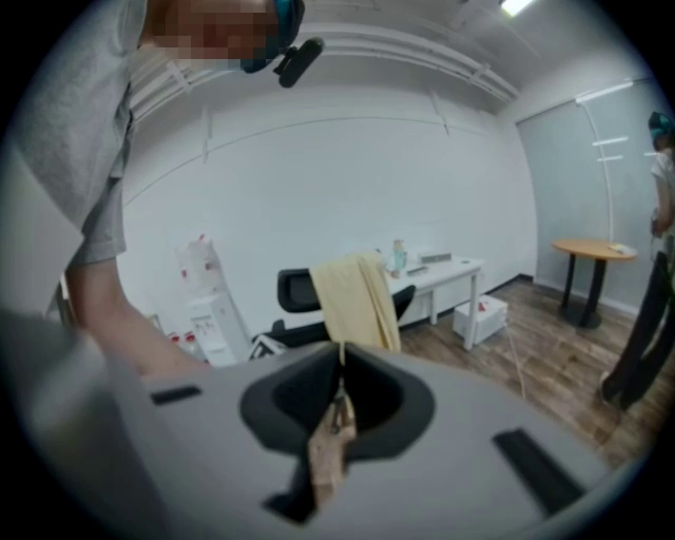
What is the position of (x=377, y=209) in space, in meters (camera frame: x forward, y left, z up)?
(1.321, -0.290, 0.482)

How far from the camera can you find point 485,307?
112.8 cm

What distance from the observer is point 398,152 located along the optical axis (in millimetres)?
1259

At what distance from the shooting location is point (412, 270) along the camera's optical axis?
1033 millimetres

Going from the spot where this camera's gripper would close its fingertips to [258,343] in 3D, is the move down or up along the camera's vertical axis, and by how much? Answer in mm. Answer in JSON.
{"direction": "down", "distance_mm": 71}

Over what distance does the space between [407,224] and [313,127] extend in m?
1.22

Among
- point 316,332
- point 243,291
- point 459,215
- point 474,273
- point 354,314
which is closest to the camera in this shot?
point 354,314

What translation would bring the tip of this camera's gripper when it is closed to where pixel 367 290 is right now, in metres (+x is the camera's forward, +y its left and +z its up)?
(0.248, -0.061, -0.005)

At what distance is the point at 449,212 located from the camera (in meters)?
1.42

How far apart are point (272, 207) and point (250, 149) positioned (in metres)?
0.59

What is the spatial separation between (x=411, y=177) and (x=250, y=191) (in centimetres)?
144.4

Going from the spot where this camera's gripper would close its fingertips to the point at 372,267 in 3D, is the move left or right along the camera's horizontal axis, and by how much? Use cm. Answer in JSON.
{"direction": "right", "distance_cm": 7.5}

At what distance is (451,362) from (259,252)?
5.975ft

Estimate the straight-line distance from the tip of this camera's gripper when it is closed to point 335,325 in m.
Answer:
0.23

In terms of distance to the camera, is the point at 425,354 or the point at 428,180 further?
the point at 428,180

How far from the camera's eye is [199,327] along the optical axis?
990mm

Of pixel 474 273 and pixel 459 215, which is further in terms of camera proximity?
pixel 459 215

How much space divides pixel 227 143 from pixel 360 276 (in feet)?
5.63

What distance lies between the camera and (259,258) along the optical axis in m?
1.27

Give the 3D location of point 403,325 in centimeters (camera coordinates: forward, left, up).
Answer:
(154.1, -62.3, -63.2)

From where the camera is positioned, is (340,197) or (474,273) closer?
(474,273)

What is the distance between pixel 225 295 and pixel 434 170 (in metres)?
2.31

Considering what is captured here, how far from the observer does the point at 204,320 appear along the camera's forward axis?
0.98 m

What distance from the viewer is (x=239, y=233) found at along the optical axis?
1205 millimetres

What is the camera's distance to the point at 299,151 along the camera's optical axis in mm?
1153

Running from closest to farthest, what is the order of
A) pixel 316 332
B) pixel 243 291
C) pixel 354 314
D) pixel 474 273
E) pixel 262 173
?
pixel 354 314 < pixel 316 332 < pixel 474 273 < pixel 262 173 < pixel 243 291

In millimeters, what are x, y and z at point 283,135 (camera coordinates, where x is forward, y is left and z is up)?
(1108, 526, 1126)
